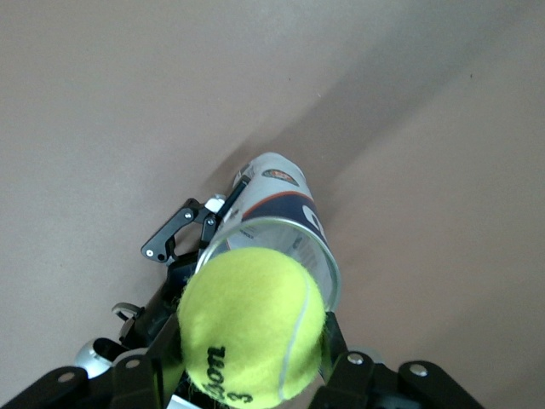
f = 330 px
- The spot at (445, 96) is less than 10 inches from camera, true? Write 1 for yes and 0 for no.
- 0
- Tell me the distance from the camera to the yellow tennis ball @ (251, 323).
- ~4.9 inches.
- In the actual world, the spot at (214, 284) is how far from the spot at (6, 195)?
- ~14.0 inches.
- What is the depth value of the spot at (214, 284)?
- ~5.3 inches.
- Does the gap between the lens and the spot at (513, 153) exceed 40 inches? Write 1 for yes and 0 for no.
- 0
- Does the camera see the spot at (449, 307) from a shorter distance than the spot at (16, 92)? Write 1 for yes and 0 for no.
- 0
